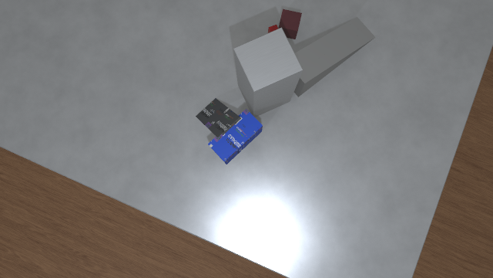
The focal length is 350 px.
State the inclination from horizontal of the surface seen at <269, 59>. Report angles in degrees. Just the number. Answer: 0
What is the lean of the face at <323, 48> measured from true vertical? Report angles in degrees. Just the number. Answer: 67
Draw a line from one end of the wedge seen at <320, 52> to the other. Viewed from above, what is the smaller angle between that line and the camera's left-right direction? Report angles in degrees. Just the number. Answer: 38
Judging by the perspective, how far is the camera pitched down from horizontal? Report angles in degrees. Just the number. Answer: 81
